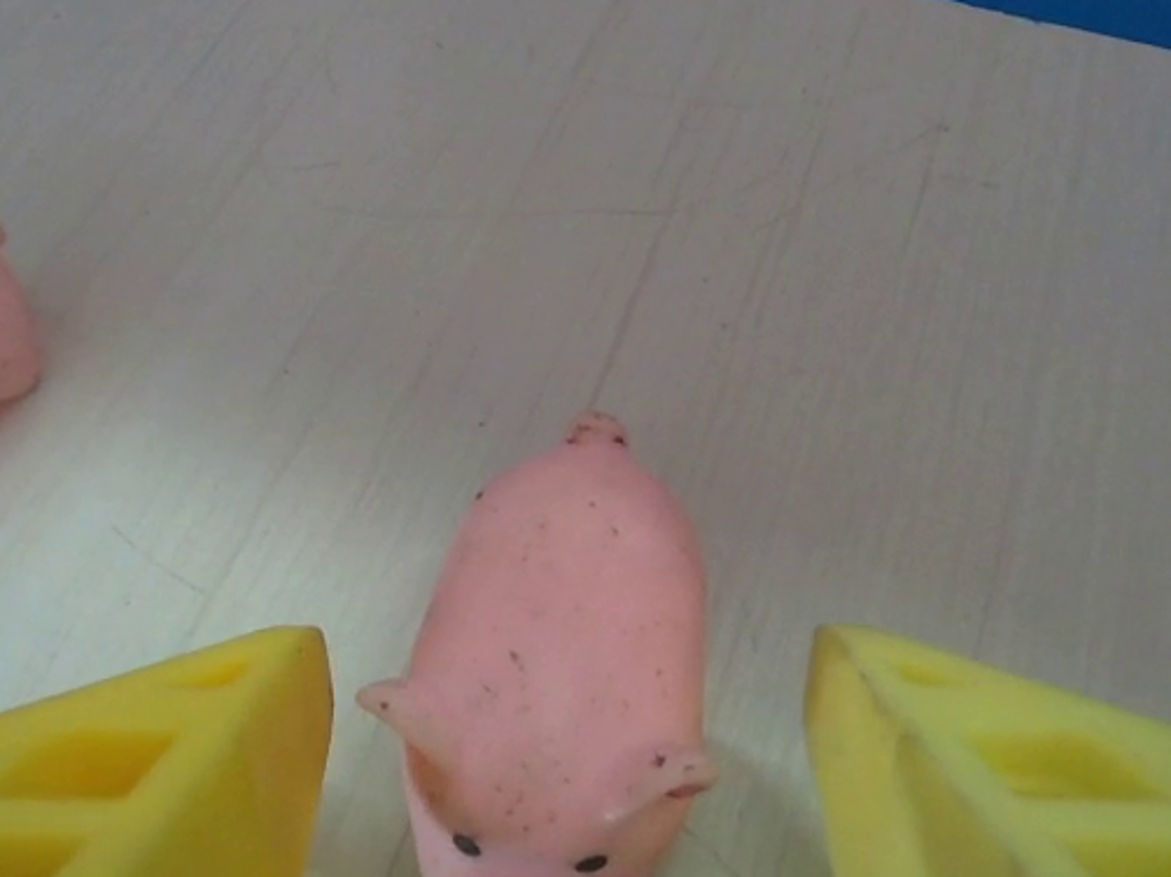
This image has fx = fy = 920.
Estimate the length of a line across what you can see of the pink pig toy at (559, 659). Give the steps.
Real span ≈ 3.0 cm
Edge pixels: (410, 667), (705, 652)
Span in the image = √((705 - 410)² + (667 - 652)²) = 295 px
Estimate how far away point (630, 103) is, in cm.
15.1
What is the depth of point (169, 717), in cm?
7.2
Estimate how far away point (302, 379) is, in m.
0.13
